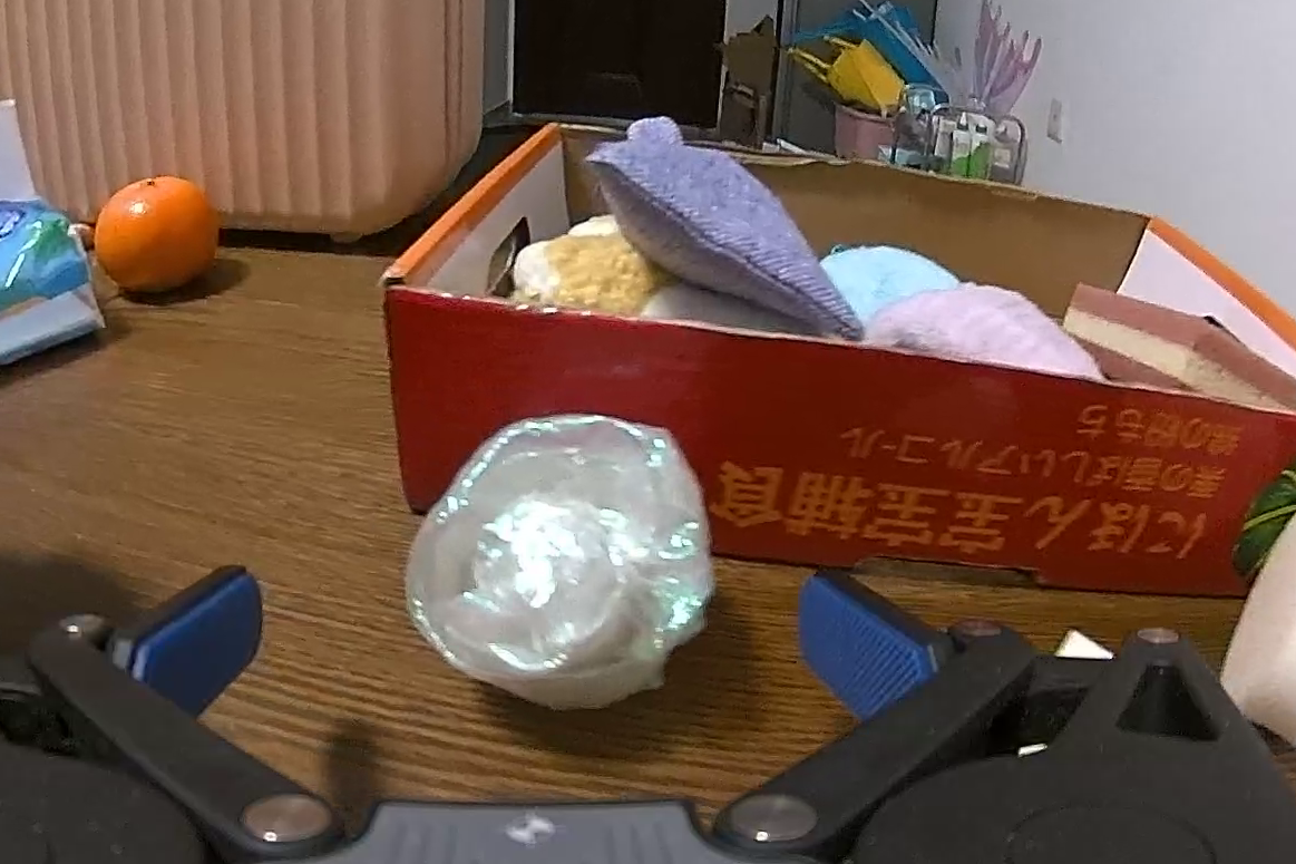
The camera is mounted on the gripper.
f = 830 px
is the shimmery white scrunchie less than 4 cm across
True or false?
False.
Horizontally in the photo, is the path from the shimmery white scrunchie to the red cardboard box at (888, 457) to the right or to the left?
right
